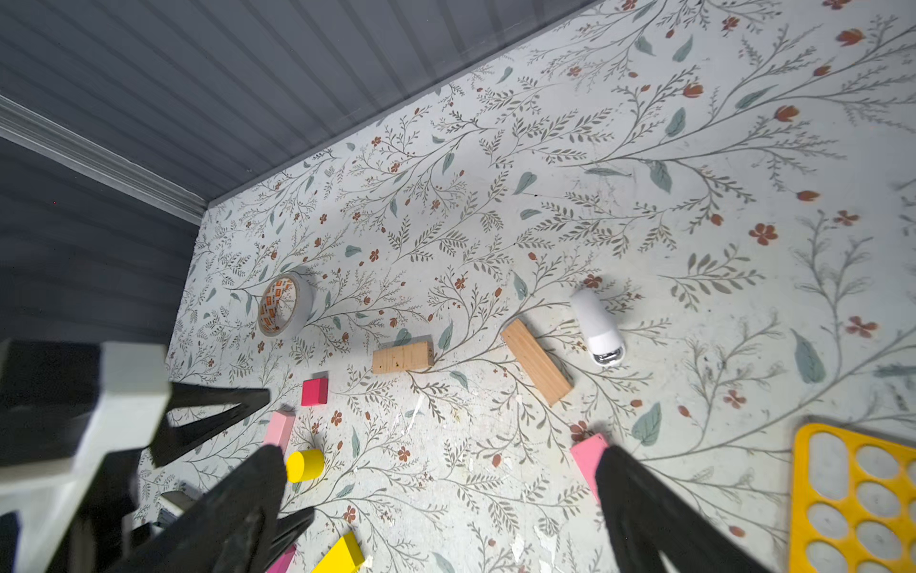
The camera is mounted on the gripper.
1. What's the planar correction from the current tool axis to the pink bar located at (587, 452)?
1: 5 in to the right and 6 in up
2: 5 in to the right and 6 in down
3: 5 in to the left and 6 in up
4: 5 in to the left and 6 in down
2
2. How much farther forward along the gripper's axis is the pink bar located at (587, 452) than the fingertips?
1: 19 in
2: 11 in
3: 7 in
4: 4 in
4
